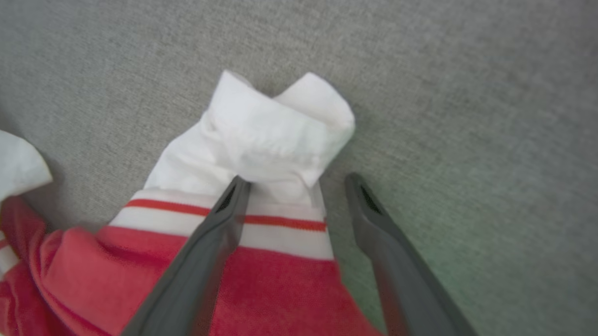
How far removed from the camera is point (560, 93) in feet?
0.275

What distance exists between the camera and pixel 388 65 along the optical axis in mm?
92

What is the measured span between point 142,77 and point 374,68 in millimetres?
105

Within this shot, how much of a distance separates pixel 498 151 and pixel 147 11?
16.0 centimetres

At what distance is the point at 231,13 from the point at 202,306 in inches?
4.31

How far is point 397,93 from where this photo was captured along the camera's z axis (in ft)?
0.305

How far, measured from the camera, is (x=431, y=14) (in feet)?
0.289

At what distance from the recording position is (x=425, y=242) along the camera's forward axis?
97 mm

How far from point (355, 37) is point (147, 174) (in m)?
0.113

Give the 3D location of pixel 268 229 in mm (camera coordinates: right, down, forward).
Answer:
(-13, 25, 100)

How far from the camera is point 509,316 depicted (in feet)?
0.314

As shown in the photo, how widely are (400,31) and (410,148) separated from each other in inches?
1.76

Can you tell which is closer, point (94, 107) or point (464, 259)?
point (464, 259)

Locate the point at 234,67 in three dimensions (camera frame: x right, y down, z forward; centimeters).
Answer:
(-2.8, -4.3, 10.2)

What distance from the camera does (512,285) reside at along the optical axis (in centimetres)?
9.4

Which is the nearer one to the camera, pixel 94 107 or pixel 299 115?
pixel 299 115

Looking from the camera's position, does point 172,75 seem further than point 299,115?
Yes

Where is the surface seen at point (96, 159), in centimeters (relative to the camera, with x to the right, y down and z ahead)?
(-10.7, -0.4, 12.1)

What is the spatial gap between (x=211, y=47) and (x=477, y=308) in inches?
6.21

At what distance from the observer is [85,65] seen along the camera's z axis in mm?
115

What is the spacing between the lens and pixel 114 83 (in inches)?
4.45
